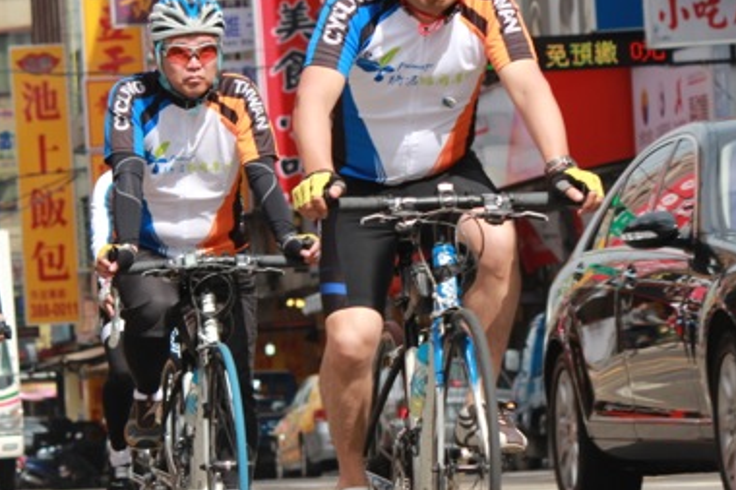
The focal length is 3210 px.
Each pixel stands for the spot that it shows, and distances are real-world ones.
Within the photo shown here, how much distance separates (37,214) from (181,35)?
202ft

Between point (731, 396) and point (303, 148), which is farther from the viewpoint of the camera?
point (731, 396)

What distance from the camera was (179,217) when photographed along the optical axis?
1178 cm

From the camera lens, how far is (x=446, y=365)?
8323mm

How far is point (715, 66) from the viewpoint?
31.8 meters

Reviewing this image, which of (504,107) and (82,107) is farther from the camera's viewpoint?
(82,107)

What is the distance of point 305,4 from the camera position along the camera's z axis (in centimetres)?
4398

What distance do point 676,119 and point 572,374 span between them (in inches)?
749

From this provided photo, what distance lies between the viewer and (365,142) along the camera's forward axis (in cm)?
901

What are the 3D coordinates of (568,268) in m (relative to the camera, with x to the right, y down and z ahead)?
(0.93, 0.11, 14.88)

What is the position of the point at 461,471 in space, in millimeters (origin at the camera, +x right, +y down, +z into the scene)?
(239, 576, 8163)

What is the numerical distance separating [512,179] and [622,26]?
214 inches

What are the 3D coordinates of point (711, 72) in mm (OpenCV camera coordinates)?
(3414, -1712, 31899)

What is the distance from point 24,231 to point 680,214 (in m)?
60.6

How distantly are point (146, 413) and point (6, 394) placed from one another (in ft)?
88.0

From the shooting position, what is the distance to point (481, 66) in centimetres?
907

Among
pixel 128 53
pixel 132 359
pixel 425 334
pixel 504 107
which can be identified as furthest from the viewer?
pixel 128 53

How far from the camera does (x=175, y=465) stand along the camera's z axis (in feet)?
37.0

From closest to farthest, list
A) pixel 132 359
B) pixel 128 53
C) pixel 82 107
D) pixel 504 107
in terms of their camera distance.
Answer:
pixel 132 359
pixel 504 107
pixel 128 53
pixel 82 107

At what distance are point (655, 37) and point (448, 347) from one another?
852 inches

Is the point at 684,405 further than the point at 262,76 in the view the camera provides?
No

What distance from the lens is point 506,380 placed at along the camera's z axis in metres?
32.7

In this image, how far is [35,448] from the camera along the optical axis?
50482 millimetres
